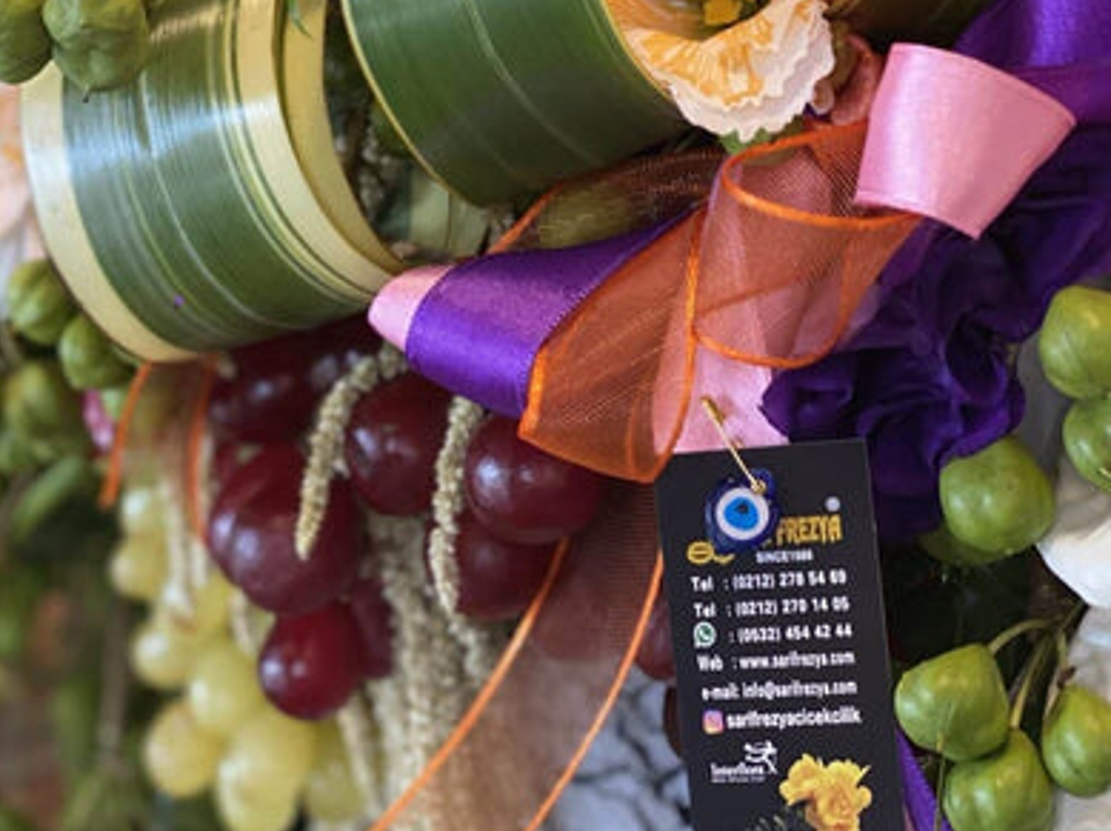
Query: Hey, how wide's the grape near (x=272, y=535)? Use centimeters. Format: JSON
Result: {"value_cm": 3.2}
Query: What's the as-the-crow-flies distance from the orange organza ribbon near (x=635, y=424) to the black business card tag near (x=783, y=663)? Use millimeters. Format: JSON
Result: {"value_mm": 55}
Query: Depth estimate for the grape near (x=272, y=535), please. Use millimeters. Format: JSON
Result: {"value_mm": 606}
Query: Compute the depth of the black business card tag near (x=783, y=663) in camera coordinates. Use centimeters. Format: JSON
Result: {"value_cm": 53.6}
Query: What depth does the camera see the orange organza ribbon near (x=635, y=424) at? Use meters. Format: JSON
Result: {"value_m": 0.550}
